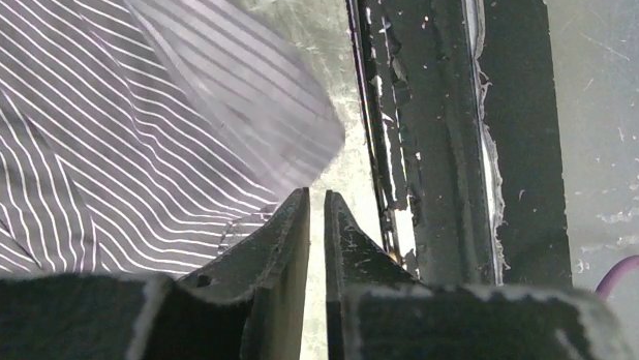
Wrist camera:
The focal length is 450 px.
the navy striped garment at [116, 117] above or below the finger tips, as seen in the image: Above.
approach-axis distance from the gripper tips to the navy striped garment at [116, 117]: 8.2 cm.
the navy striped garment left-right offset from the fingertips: Left: 11.3 cm.
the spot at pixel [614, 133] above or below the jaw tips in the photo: Above.
